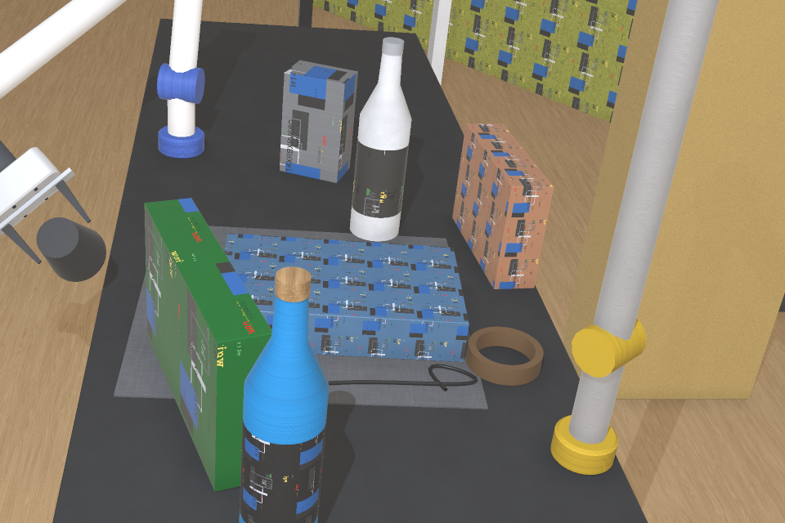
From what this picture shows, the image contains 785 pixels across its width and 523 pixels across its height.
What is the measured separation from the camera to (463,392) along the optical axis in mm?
1249

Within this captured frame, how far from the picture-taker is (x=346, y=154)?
5.720ft

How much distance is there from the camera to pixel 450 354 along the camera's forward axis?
4.256ft

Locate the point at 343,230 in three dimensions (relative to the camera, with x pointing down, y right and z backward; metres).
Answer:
(-0.047, -0.076, -1.583)

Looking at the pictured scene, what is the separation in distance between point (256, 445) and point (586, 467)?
15.86 inches

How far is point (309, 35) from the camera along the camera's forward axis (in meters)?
2.404

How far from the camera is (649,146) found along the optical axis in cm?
96.4

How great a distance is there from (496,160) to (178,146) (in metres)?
0.577

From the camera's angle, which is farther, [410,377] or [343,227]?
[343,227]

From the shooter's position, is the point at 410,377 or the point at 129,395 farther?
the point at 410,377

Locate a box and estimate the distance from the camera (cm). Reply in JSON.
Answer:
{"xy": [363, 294], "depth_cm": 130.9}

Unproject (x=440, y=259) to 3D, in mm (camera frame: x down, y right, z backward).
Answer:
(-3, 65, -1409)

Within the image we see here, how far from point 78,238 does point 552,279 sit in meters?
2.181

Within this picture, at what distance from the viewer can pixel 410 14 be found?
511.7 centimetres

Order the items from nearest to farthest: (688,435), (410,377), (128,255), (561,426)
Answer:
(561,426)
(410,377)
(128,255)
(688,435)

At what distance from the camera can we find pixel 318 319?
1262 mm

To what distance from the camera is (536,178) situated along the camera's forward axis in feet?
4.672

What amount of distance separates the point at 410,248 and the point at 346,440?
0.360 meters
